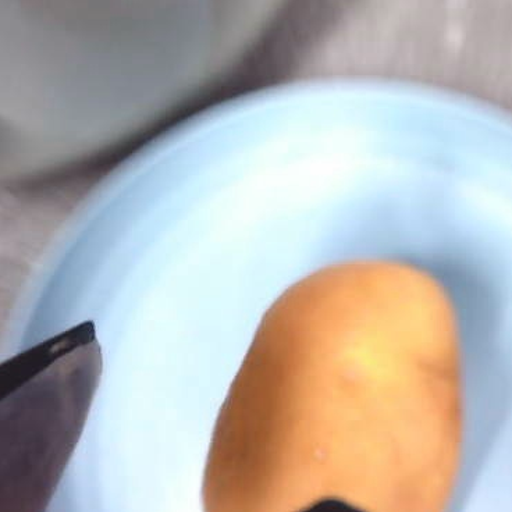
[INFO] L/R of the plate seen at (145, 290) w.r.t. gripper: left
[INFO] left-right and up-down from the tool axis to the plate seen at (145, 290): left: 5.8 centimeters and down: 2.5 centimeters
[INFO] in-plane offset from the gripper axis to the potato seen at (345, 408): right: 0.5 centimeters and down: 1.7 centimeters
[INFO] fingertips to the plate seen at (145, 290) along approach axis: 6.9 centimeters
